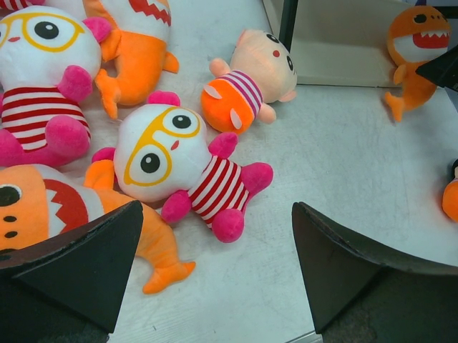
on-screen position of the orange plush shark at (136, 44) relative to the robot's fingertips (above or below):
Above
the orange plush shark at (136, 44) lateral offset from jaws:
Left: 11.7 centimeters
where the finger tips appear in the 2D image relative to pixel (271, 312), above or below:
Above
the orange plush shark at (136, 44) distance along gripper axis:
27.4 centimeters
